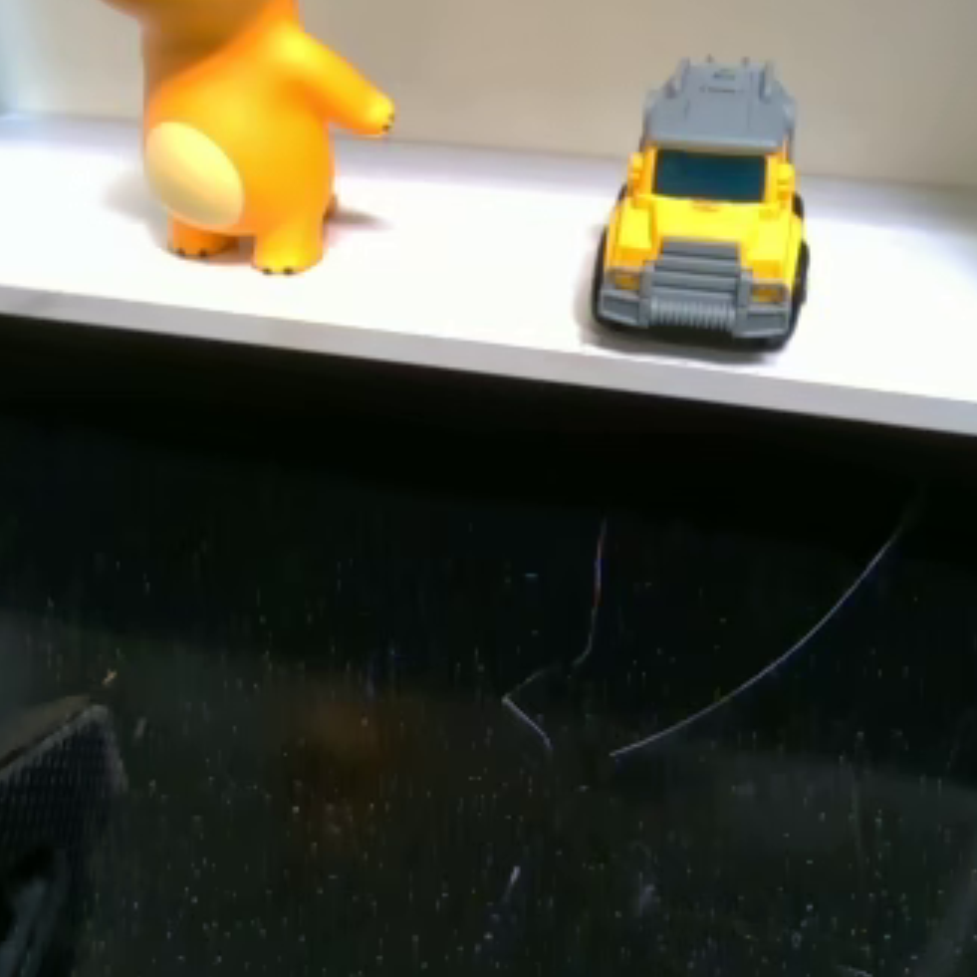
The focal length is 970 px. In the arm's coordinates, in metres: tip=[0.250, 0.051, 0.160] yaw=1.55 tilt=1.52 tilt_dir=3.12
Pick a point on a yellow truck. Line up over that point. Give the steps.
Yellow truck: at (709, 207)
Going straight down, the gripper lands: below the image
Offset right in the image ≈ 0.038 m
Offset up in the image ≈ 0.208 m
Image right, in the arm's axes = (cos(yaw), sin(yaw)) = (cos(1.55), sin(1.55)) = (0.021, 1.000)
Image up, in the arm's axes = (-sin(yaw), cos(yaw)) = (-1.000, 0.021)
Move = offset right × image right + offset up × image up = 0.038 × (0.021, 1.000) + 0.208 × (-1.000, 0.021) = (-0.207, 0.042) m
New position = tip + move = (0.250, 0.051) + (-0.207, 0.042) = (0.043, 0.093) m
Distance to move = √((-0.207)² + 0.042²) = 0.211 m
Lined up already (within 0.02 m)? 0.211 ≥ 0.02, so no
